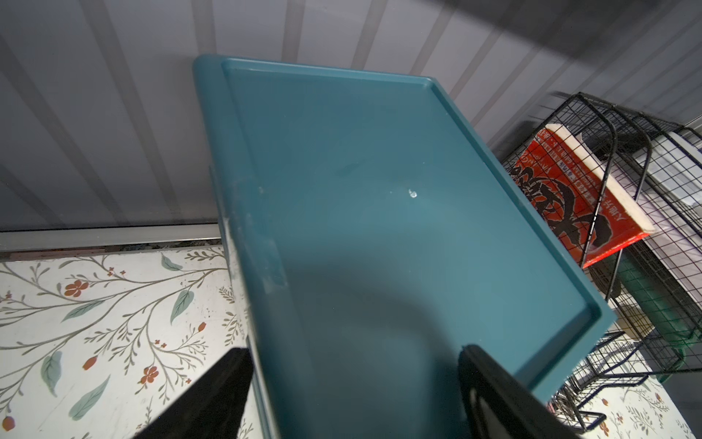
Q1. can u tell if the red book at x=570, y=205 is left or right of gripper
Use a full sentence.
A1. To center on the red book at x=570, y=205, the arm must translate right.

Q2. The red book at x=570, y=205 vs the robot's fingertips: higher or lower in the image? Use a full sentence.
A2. The red book at x=570, y=205 is higher in the image.

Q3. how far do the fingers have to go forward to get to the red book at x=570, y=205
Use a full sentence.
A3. Counting only the direction the gripper points, the red book at x=570, y=205 is ahead of the jaw tips by 195 mm.

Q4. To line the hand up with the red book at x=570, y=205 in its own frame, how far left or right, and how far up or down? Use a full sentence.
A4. The sideways and vertical offset from the gripper's axis to the red book at x=570, y=205 is 253 mm to the right and 26 mm down.

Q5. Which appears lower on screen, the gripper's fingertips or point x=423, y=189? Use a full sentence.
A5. The gripper's fingertips are lower in the camera image.

